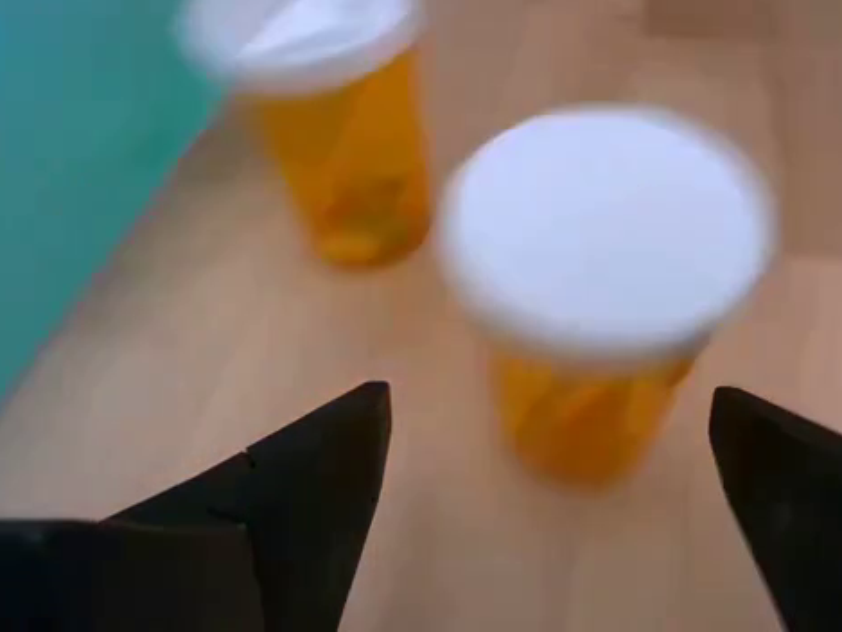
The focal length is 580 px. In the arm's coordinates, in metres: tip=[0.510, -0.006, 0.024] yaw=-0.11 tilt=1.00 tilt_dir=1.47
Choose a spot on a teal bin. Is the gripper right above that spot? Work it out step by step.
Teal bin: pixel (69, 105)
Going straight down, the gripper lands at: (552, 416)
Error right in the image ≈ -0.118 m
Error up in the image ≈ 0.078 m
Image right, in the arm's axes = (cos(yaw), sin(yaw)) = (cos(-0.11), sin(-0.11)) = (0.994, -0.110)
Image up, in the arm's axes = (-sin(yaw), cos(yaw)) = (0.110, 0.994)
Move = error right × image right + error up × image up = -0.118 × (0.994, -0.110) + 0.078 × (0.110, 0.994) = (-0.109, 0.091) m
New position = tip + move = (0.510, -0.006) + (-0.109, 0.091) = (0.401, 0.085) m
Distance to move = √((-0.109)² + 0.091²) = 0.142 m
Lined up (within 0.02 m)? 0.142 ≥ 0.02, so no
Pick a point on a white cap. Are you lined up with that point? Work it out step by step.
White cap: pixel (607, 219)
Going straight down, the gripper lands at: (552, 416)
Error right in the image ≈ 0.008 m
Error up in the image ≈ 0.017 m
Image right, in the arm's axes = (cos(yaw), sin(yaw)) = (cos(-0.11), sin(-0.11)) = (0.994, -0.110)
Image up, in the arm's axes = (-sin(yaw), cos(yaw)) = (0.110, 0.994)
Move = error right × image right + error up × image up = 0.008 × (0.994, -0.110) + 0.017 × (0.110, 0.994) = (0.010, 0.016) m
New position = tip + move = (0.510, -0.006) + (0.010, 0.016) = (0.520, 0.010) m
Distance to move = √(0.010² + 0.016²) = 0.019 m
Lined up (within 0.02 m)? 0.019 < 0.02, so yes
